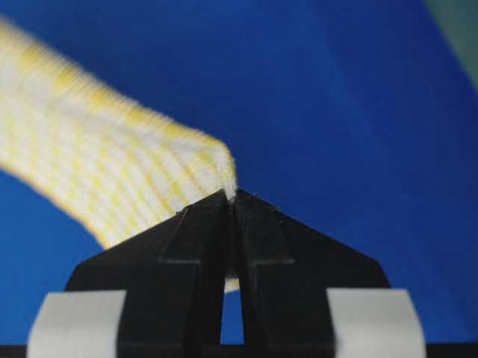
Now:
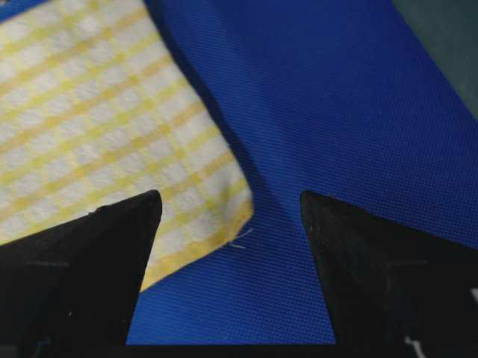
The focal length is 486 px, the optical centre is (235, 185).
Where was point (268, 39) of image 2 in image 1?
out of view
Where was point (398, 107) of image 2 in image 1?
[413, 41]
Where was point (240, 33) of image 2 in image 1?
out of view
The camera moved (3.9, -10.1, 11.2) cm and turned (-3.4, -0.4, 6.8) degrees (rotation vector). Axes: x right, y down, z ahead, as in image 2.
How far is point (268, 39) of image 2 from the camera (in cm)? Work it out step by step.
Same point in image 1: out of view, so can't triangulate
Depth: about 24.0 cm
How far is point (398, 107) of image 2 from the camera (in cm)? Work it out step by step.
Same point in image 1: (413, 41)
Lens distortion: small
Corrected for the turn = (413, 41) rotated by (3.4, 0.4, -6.8) degrees = (400, -12)
Shift in y = -12 - 107 = -119 px
Pixels from centre = -12 - 185 = -197 px
Depth = (focal length * move down - pixels from centre * move ahead) / shift = (486 * (-10.1) - (-197) * 11.2) / (-119) = (-4908.6 - (-2206.4)) / (-119) = -2702.2 / (-119) = 22.7 cm
